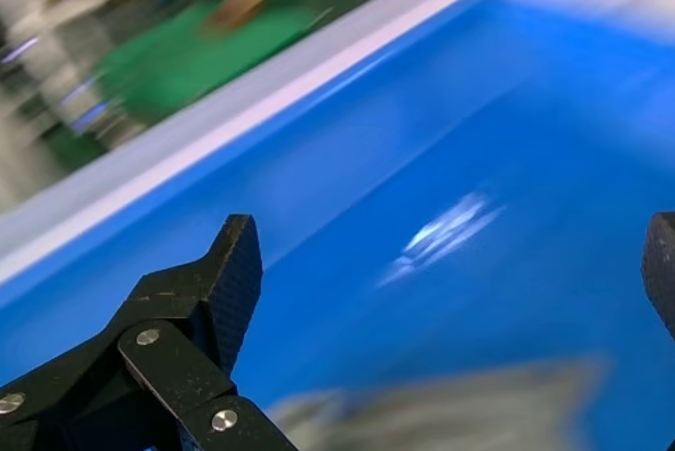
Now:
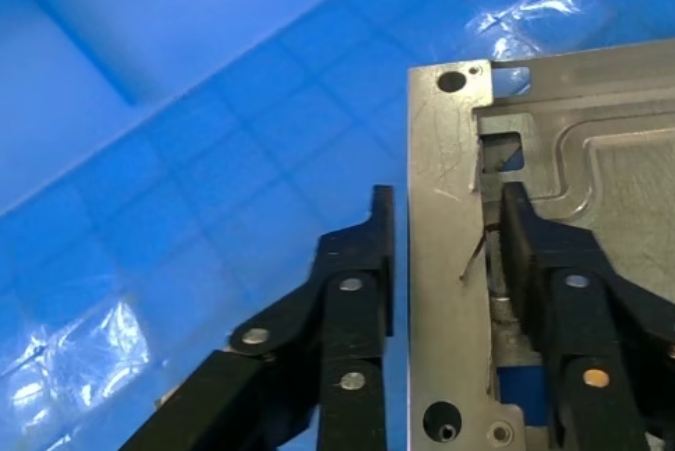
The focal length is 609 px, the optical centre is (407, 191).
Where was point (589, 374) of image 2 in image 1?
on the gripper
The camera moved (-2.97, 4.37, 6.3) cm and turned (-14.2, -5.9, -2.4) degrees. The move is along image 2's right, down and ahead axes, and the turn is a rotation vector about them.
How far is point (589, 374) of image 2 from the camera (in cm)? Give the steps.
Match in image 1: it moves with the camera, so can't triangulate
Estimated depth ≈ 9.5 cm
